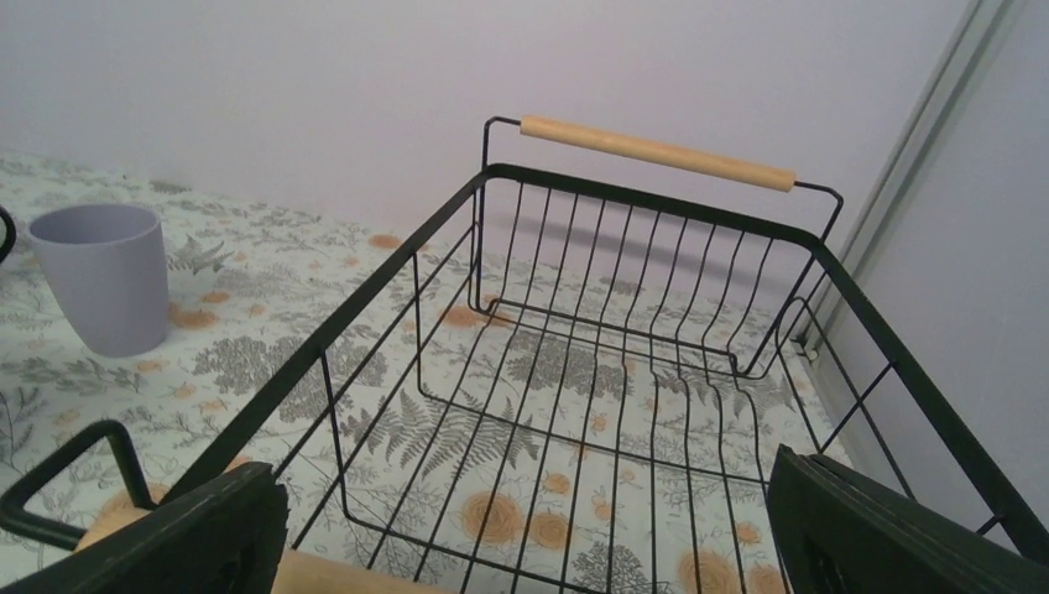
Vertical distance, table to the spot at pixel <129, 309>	4.7 cm.
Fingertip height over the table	23.0 cm.
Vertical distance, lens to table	30.7 cm.
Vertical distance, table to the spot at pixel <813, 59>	28.7 cm.
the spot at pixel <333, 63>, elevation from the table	19.2 cm.
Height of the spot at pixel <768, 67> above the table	27.1 cm.
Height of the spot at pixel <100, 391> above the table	0.0 cm.
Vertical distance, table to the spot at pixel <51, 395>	0.0 cm.
